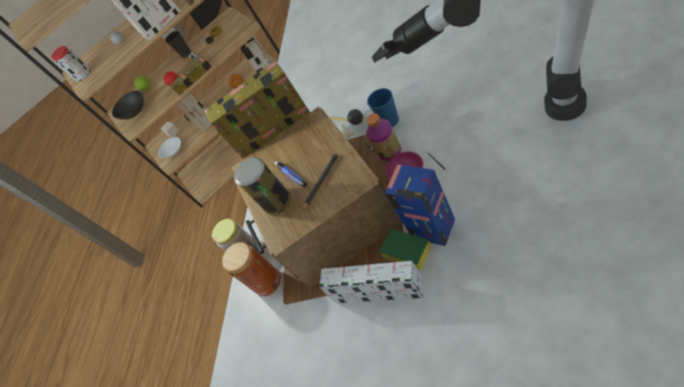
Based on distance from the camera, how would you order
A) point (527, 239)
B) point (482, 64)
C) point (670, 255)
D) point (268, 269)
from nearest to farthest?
point (670, 255) → point (527, 239) → point (268, 269) → point (482, 64)

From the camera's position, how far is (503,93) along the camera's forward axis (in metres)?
1.212

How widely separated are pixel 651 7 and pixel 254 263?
1072 mm

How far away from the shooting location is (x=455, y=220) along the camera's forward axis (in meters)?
1.078

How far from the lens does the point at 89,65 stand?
6.621ft

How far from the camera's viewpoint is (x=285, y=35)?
1.698 metres

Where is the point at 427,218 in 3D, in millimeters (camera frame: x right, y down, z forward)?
(162, 47, 971)

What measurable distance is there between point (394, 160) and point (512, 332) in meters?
0.477

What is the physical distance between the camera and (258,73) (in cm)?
113.1

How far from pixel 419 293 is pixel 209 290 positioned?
4.543 feet

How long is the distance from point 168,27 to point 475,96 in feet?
4.151

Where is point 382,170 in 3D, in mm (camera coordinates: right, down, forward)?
(98, -55, 1226)

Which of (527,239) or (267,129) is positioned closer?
(527,239)

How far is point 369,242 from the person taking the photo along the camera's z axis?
1117 mm

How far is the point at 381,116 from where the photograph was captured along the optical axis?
1252mm

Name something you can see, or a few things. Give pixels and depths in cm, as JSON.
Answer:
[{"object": "jar", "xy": [252, 269], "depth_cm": 107.0}, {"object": "bottle", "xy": [382, 137], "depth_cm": 116.5}, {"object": "marker", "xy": [291, 174], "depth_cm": 109.1}, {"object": "pencil", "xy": [320, 181], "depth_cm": 105.4}]

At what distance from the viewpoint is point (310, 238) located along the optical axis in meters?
1.017

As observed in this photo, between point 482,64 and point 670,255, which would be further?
point 482,64
